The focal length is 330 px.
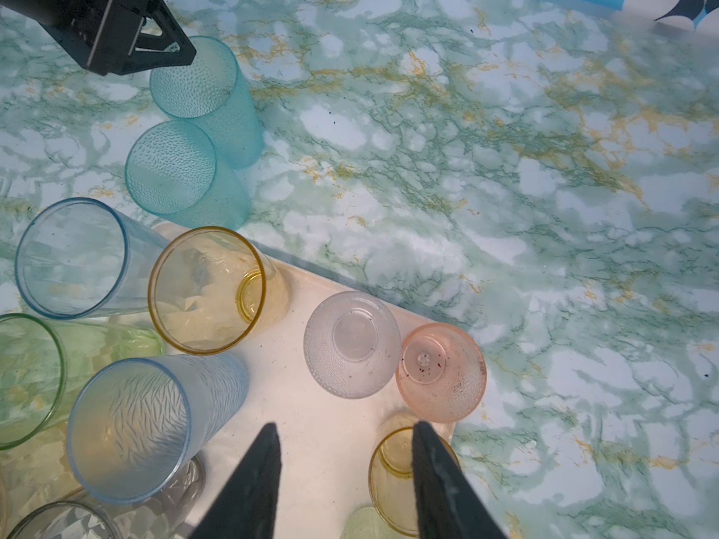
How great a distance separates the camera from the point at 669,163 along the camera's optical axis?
0.383m

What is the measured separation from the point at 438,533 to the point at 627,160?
455 millimetres

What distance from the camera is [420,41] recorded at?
0.404 metres

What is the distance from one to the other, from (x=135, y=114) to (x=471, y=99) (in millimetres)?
418

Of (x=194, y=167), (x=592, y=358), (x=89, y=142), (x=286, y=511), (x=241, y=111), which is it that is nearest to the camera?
(x=194, y=167)

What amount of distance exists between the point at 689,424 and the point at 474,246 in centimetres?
26.3

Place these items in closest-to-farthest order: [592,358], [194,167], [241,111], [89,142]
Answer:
[194,167] → [241,111] → [592,358] → [89,142]

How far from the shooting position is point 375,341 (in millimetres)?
257

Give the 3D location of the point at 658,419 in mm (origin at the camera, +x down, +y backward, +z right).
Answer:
(140, -349, 297)

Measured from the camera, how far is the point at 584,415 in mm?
349

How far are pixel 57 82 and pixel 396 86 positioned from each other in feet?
1.449

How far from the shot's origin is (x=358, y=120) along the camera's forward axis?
391 mm

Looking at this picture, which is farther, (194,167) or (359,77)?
(359,77)

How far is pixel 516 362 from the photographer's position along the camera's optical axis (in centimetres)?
35.5

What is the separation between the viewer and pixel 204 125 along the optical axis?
10.78 inches

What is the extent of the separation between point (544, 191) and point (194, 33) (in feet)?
1.561

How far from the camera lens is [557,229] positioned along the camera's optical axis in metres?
0.373

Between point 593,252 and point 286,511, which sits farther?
point 593,252

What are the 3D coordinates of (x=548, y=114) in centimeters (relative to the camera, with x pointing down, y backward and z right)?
(-17.3, -39.1, 22.1)

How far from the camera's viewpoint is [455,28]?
0.406 m

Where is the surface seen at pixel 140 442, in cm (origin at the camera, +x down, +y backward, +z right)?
(12.9, -26.0, -17.5)

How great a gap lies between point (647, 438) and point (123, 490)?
458 mm

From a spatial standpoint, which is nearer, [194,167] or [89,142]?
[194,167]
